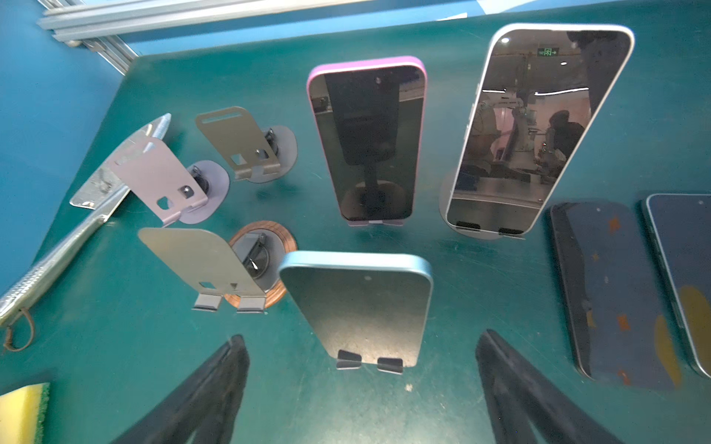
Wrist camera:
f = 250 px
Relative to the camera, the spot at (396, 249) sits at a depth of 10.6 inches.
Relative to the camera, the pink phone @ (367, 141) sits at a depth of 7.0 inches.
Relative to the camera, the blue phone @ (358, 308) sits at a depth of 5.3 inches.
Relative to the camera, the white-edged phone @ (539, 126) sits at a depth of 6.5 inches.
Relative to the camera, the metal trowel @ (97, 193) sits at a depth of 13.1 inches.
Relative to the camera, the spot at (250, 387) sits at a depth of 9.5 inches.
